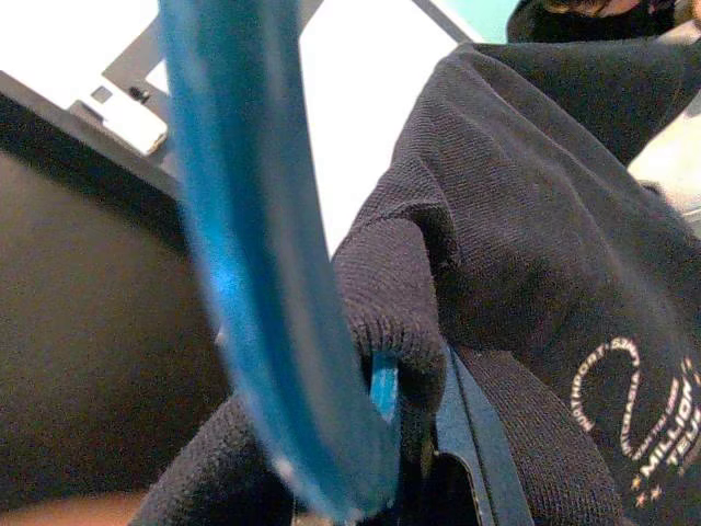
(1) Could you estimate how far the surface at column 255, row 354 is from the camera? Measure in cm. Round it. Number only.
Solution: 6
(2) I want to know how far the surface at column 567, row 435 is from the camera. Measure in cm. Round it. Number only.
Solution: 10
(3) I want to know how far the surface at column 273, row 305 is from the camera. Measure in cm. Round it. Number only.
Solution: 6
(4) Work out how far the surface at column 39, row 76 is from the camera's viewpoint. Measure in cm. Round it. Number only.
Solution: 74
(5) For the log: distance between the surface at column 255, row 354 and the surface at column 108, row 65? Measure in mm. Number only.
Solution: 903
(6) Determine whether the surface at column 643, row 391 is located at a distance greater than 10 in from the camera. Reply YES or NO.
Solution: NO.
